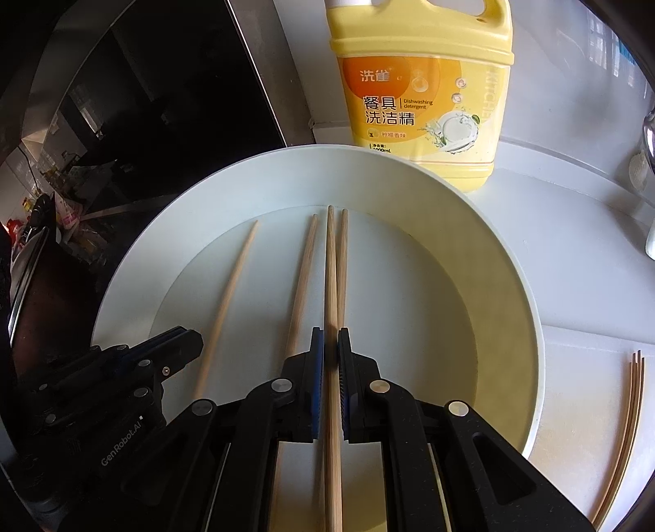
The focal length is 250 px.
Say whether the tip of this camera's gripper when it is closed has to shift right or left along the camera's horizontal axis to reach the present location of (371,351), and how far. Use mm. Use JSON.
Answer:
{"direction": "right", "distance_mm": 25}

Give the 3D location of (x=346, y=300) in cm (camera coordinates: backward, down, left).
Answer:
(-16.6, 1.4, -1.1)

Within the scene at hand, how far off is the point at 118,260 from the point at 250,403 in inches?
12.19

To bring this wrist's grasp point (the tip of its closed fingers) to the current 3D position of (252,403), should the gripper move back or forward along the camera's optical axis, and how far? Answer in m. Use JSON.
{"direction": "back", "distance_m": 0.061}

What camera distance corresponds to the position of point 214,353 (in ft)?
0.546

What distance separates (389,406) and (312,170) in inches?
6.75

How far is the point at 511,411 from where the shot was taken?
80 millimetres

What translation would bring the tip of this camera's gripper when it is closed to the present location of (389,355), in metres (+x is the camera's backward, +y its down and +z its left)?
(-0.015, 0.009, -0.035)

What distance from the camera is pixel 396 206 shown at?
171 mm

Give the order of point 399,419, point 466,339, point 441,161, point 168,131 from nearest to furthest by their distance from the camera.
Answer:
point 399,419 < point 466,339 < point 441,161 < point 168,131

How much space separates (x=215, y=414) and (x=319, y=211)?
0.175m

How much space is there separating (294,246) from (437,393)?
147mm

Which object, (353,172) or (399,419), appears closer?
(399,419)

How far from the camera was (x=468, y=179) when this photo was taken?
200 millimetres

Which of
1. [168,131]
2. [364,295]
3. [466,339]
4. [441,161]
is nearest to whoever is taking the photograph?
[466,339]

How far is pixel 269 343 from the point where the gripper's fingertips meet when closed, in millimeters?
54

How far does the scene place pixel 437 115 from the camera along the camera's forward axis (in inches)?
5.83

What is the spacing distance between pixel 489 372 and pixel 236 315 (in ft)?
0.571

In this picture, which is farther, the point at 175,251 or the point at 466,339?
the point at 175,251

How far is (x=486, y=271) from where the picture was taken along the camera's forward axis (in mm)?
117

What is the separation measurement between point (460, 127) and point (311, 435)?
217mm

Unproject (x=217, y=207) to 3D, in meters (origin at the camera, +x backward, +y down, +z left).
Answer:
(-0.202, -0.064, 0.099)

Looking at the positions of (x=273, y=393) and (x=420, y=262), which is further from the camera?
(x=420, y=262)

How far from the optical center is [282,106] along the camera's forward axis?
0.202 m

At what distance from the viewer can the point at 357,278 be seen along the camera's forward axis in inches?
6.81

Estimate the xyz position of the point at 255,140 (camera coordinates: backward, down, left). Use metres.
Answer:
(-0.221, -0.141, 0.075)

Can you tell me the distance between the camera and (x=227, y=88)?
0.167 meters
